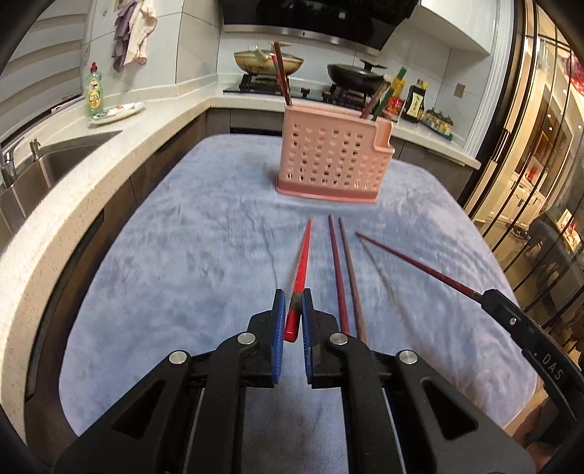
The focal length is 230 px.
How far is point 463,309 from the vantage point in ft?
0.779

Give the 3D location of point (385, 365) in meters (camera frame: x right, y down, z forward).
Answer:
(0.032, 0.044, 0.063)

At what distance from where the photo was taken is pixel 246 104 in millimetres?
683

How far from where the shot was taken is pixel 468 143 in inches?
35.13

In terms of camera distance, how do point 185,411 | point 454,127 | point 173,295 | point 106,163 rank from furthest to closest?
point 454,127 > point 106,163 > point 173,295 > point 185,411

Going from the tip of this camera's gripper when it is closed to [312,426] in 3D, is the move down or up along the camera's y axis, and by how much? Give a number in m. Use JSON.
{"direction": "down", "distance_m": 0.125}

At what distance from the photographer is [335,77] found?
842 millimetres

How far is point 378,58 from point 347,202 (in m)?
1.256

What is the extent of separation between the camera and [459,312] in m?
0.233

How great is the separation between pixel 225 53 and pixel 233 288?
53.50 inches

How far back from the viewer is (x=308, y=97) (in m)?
0.795

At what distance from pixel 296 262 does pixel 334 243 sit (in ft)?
0.210

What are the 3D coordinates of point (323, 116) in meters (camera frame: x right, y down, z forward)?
(0.042, -0.167, 0.277)

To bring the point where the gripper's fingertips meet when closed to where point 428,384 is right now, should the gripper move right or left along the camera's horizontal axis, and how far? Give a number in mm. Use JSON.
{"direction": "right", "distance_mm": 41}

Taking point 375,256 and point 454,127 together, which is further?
point 454,127

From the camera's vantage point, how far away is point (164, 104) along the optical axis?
54.7cm

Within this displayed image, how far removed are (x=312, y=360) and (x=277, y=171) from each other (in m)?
0.394

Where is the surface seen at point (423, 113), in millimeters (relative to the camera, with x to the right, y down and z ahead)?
(874, -822, 1152)

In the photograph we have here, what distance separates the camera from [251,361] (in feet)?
0.218

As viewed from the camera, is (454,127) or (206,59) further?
(454,127)

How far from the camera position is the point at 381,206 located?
38.6 cm

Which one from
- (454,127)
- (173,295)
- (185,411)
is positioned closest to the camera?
(185,411)

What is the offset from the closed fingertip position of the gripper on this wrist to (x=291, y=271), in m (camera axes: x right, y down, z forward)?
(-0.002, 0.006, 0.125)

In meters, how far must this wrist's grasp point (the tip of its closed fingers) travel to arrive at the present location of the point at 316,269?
0.136

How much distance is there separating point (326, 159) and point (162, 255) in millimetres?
266

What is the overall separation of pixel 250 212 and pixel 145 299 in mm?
190

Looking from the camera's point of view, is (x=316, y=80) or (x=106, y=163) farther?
(x=316, y=80)
